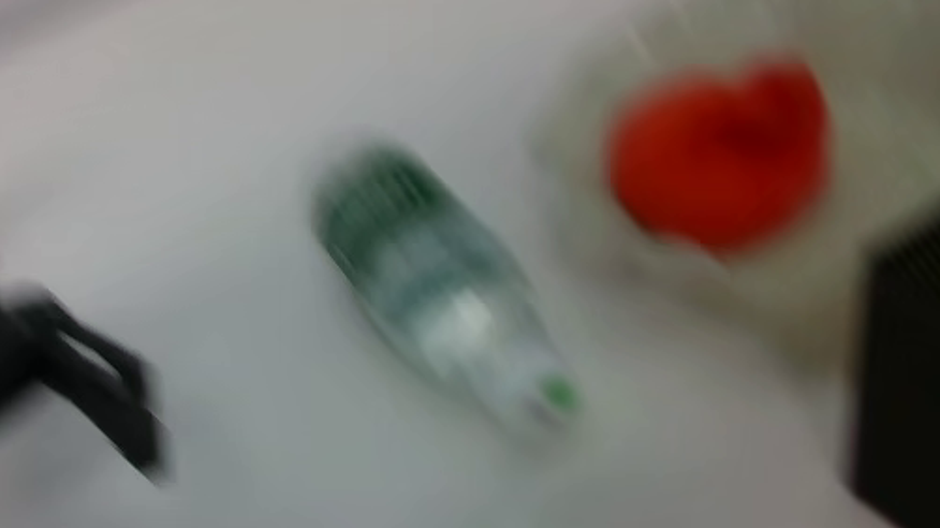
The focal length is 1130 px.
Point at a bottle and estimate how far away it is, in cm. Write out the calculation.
Location: (439, 285)
Edge pixels: (390, 344), (503, 248)
Apparent size = √((503 − 390)² + (344 − 248)²) = 148 px
Physical size ≈ 5.8 cm
Distance from the camera = focal length × physical size / apparent size = 1130 × 5.8 / 148 = 44.3 cm
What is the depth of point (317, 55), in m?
0.68
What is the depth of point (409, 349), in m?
0.44
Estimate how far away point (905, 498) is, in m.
0.35
